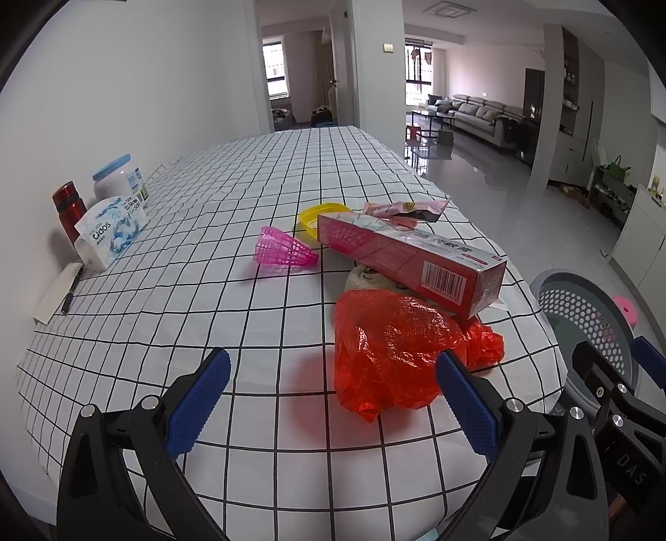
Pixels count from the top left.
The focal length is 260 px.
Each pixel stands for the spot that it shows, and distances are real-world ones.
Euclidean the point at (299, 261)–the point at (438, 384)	21.6 cm
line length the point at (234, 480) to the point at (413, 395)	14.3 cm
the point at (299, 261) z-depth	28.8 cm
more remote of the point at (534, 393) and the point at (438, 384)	The point at (534, 393)
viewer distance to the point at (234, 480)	13.3 cm
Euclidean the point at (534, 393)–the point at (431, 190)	38.9 cm
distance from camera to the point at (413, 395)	12.4 cm
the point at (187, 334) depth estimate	23.4 cm
